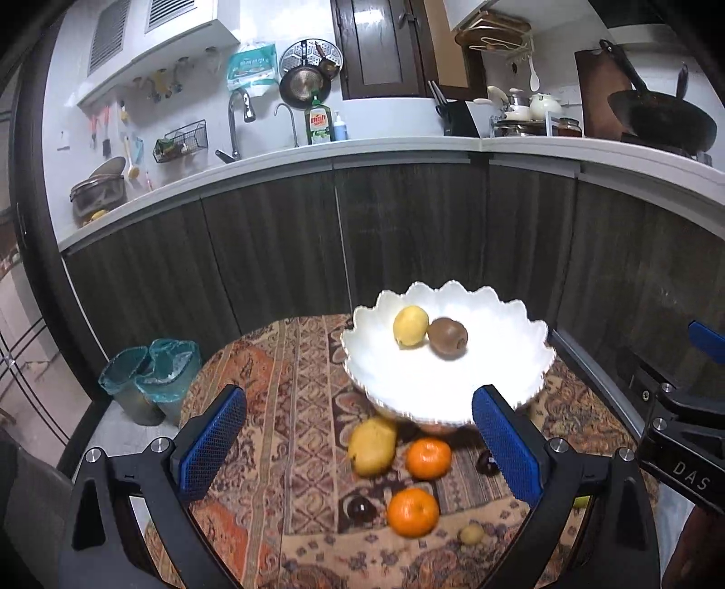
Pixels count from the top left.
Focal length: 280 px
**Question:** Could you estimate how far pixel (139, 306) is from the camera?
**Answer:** Maybe 83 cm.

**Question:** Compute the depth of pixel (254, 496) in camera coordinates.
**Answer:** It's roughly 23 cm from the lens.

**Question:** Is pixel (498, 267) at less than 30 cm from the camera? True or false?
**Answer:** False.

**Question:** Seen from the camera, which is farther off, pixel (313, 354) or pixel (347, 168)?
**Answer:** Pixel (347, 168), I'd say.

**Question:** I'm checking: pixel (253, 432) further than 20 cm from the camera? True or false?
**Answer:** True.

